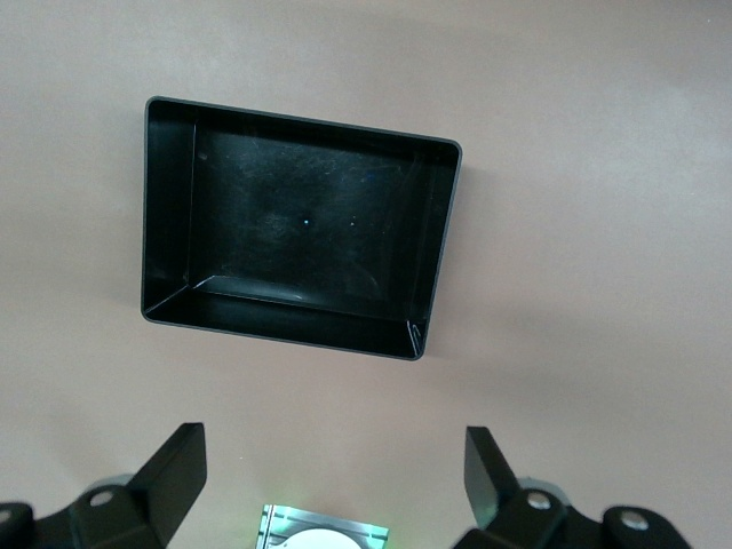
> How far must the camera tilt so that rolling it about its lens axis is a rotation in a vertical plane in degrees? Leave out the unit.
76
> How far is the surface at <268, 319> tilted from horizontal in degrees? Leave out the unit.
87
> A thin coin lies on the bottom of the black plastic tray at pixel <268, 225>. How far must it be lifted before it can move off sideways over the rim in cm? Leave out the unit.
8.8
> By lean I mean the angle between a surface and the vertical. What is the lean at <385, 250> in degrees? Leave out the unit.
90
